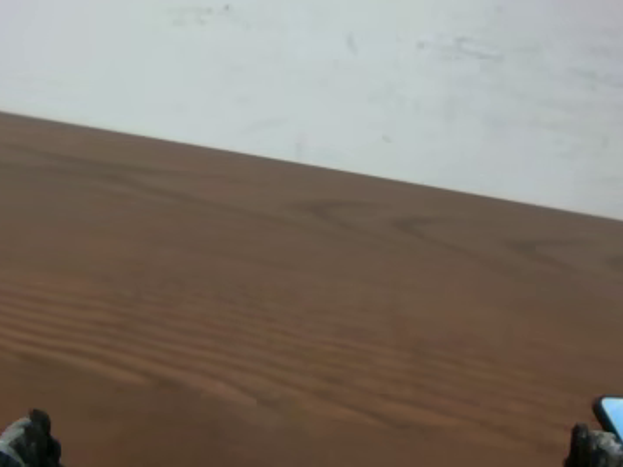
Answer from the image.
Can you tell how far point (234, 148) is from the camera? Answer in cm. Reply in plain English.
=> Measured from the camera, point (234, 148) is 61.9 cm away.
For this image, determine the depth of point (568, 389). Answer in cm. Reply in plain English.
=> From the lens, point (568, 389) is about 36.1 cm away.
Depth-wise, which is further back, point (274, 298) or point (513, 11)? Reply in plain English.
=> Comparing how far point (274, 298) and point (513, 11) are from the camera, the farther is point (513, 11).
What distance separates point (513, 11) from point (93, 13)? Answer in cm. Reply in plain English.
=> Going straight from point (513, 11) to point (93, 13) covers 40.4 cm.
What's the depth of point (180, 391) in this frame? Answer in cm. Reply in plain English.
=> From where the picture was taken, point (180, 391) is about 31.6 cm away.
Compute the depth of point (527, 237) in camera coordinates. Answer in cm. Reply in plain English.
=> Seen from the camera, point (527, 237) lies at a depth of 54.2 cm.
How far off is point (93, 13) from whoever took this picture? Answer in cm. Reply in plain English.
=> Point (93, 13) has a depth from the camera of 57.0 cm.
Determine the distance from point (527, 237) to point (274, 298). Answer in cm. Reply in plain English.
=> In the real scene, point (527, 237) and point (274, 298) are separated by 27.6 cm, point to point.
